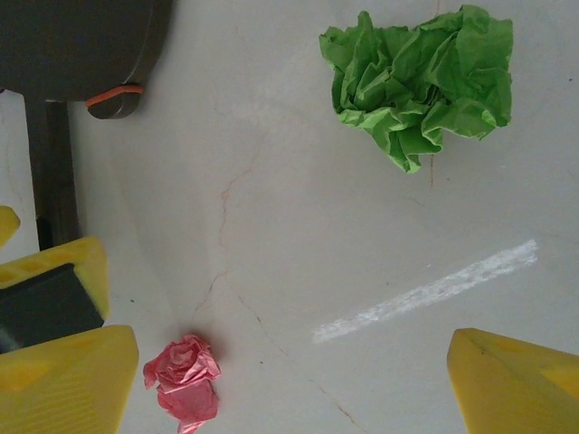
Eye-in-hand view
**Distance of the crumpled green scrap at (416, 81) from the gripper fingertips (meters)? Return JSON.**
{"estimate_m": 0.098}

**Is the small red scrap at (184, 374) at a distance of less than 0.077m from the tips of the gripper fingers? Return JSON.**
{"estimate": false}

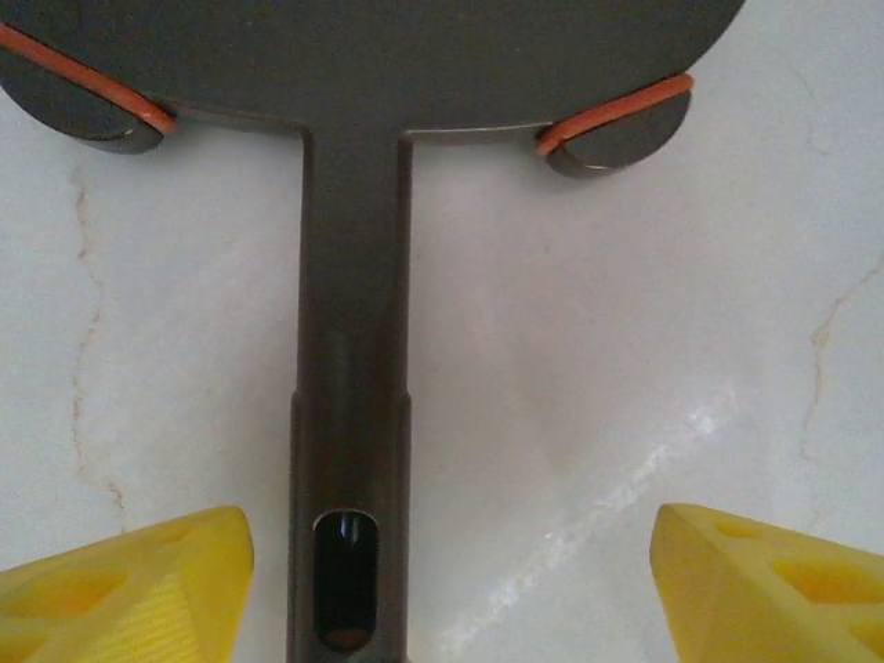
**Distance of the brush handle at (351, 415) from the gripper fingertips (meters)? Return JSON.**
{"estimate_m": 0.027}

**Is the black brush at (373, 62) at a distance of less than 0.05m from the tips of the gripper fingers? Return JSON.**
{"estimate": false}

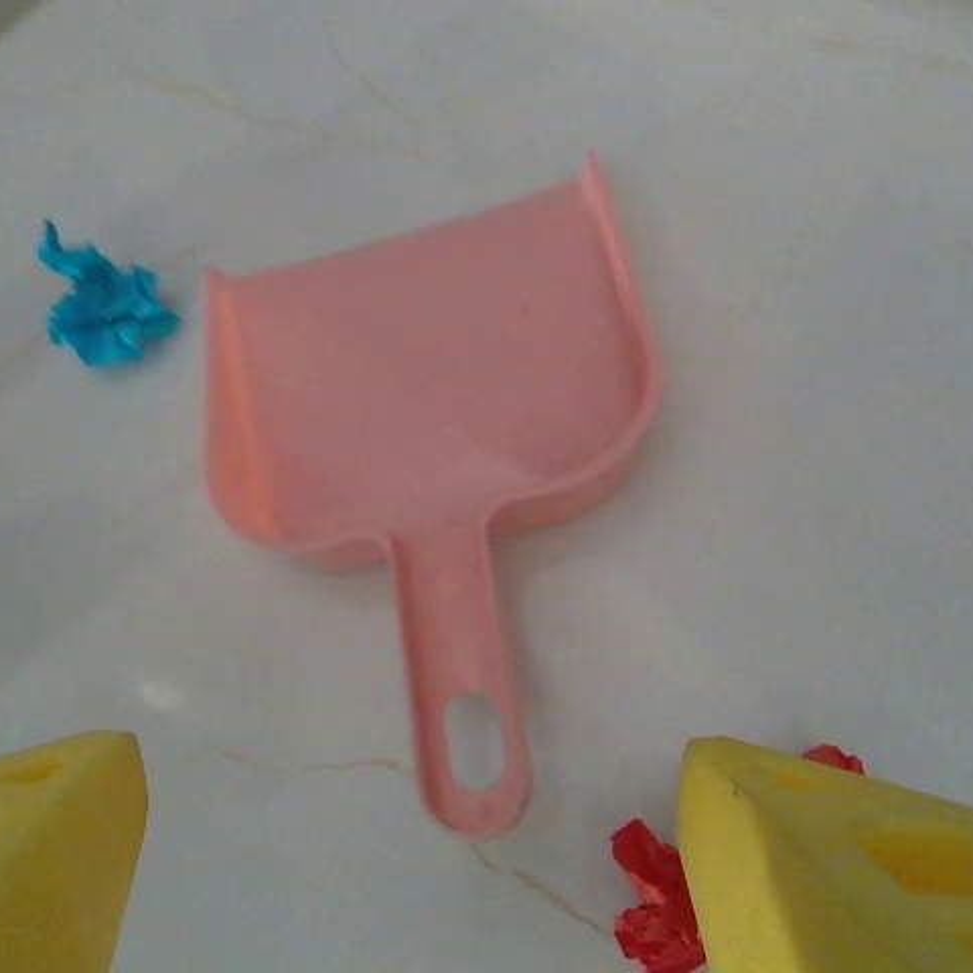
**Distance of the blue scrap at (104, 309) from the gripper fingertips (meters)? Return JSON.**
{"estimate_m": 0.247}

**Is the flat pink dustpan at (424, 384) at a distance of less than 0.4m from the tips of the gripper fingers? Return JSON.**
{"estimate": true}

